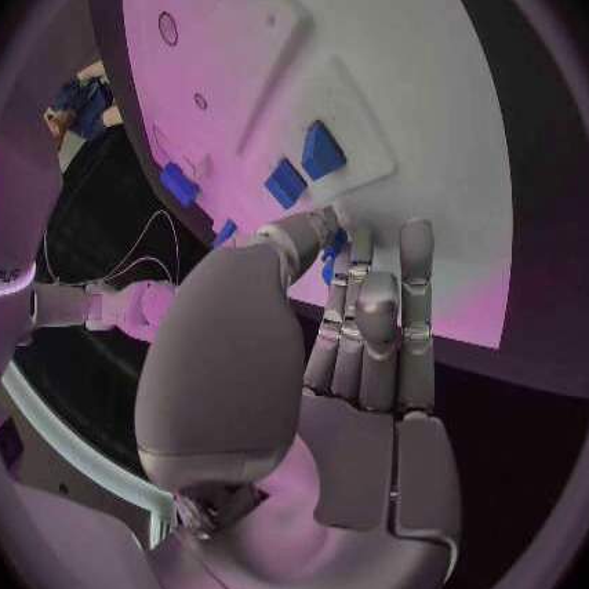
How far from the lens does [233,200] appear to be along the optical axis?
8.12 inches

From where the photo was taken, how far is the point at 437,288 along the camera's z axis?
0.119 m

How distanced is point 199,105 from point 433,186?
162mm

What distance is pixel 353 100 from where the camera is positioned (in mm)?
59

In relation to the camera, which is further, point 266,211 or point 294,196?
point 266,211

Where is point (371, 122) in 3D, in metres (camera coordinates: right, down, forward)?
(0.034, -0.061, 0.065)

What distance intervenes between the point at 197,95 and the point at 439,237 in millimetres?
181

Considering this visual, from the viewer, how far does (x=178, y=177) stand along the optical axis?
21.7 centimetres

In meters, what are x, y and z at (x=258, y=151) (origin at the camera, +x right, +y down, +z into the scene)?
(-0.026, -0.085, 0.120)

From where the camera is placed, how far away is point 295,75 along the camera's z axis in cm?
6.6

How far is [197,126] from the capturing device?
123 millimetres

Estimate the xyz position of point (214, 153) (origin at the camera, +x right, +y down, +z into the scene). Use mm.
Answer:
(-78, -109, 151)

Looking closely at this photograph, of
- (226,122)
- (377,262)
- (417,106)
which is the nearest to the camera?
(417,106)

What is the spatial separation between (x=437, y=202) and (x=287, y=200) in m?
0.087

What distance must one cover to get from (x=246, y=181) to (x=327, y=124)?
10.8 cm

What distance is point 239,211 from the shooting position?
217mm

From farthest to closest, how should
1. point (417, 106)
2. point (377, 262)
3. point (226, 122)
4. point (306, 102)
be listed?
point (377, 262) > point (226, 122) > point (306, 102) > point (417, 106)

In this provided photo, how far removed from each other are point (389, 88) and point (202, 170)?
0.639 feet

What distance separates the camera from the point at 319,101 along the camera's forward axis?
0.219 ft

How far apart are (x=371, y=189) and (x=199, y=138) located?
0.158 meters

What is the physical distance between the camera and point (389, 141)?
0.069 meters

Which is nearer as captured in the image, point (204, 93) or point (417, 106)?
point (417, 106)

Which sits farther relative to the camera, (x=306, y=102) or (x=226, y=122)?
(x=226, y=122)
